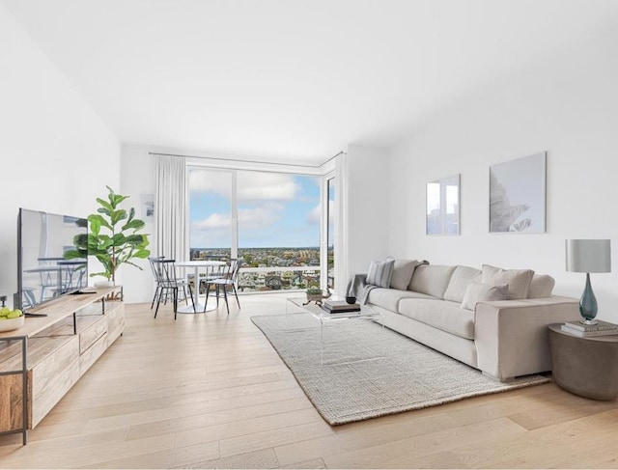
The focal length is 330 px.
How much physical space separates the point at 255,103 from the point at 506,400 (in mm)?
3885

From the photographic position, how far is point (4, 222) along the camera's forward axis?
2.46 m

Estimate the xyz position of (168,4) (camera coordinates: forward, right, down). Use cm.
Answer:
(241, -103, -169)

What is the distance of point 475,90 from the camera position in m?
3.76

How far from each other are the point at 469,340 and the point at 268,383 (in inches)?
66.8

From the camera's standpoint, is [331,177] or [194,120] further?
[331,177]

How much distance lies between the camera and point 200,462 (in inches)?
63.5

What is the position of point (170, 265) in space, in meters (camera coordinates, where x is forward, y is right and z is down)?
(5.59, -2.35, 0.52)

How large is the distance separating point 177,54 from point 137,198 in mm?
3455

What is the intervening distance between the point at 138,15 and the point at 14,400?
8.81ft

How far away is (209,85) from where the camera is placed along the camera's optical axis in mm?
3635

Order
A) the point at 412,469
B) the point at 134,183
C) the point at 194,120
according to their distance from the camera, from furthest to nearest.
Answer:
the point at 134,183 → the point at 194,120 → the point at 412,469

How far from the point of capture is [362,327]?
159 inches

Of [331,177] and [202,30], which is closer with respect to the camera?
[202,30]

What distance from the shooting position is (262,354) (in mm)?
3139

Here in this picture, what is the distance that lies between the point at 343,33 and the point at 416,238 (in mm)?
3336

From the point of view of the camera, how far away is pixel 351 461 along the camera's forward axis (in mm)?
1616

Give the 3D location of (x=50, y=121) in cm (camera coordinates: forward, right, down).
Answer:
(317, -249, -110)

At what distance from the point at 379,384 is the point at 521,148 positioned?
9.43 feet

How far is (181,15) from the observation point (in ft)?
8.30

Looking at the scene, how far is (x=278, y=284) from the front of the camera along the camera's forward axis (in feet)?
22.5

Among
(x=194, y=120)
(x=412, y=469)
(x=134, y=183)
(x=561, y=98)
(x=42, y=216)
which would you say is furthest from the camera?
(x=134, y=183)

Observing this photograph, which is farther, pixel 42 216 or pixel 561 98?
pixel 561 98
